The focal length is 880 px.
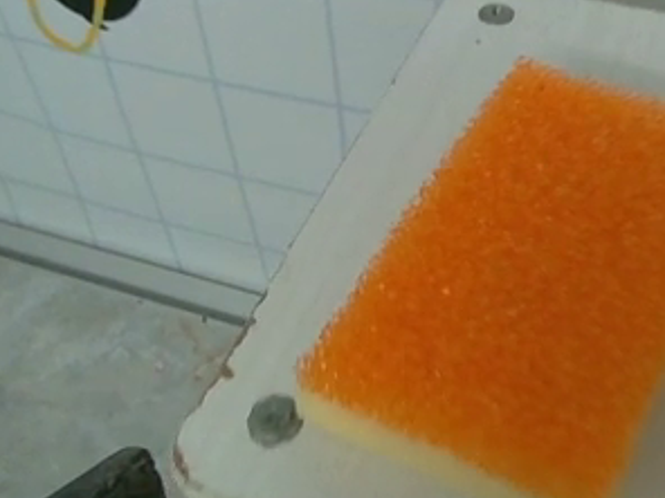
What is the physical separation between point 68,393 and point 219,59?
0.259 m

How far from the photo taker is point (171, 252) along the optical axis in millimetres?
700

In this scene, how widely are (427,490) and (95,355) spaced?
0.504 m

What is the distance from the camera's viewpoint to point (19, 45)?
58.7 centimetres

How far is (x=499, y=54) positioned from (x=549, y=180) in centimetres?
7.8

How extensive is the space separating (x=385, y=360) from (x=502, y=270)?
0.033m

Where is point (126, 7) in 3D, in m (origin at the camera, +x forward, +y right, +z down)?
(0.518, -0.116, -0.139)

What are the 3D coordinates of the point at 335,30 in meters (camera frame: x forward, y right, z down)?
(0.460, 0.002, -0.115)

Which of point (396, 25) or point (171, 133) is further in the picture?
point (171, 133)

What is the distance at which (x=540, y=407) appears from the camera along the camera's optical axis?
170 mm

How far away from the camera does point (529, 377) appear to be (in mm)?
174

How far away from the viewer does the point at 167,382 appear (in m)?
0.629

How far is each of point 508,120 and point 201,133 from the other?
1.253ft

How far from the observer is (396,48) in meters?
0.452

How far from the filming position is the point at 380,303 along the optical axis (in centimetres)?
18.7

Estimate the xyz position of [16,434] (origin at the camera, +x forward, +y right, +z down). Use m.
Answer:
(0.619, -0.199, 0.118)

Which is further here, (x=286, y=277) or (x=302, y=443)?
(x=286, y=277)

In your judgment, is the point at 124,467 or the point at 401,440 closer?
the point at 124,467

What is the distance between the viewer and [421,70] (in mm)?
267

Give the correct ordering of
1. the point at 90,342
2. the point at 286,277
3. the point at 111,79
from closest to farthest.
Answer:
the point at 286,277 → the point at 111,79 → the point at 90,342

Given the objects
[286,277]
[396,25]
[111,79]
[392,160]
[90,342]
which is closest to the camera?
[286,277]

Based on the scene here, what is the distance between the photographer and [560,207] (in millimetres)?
200
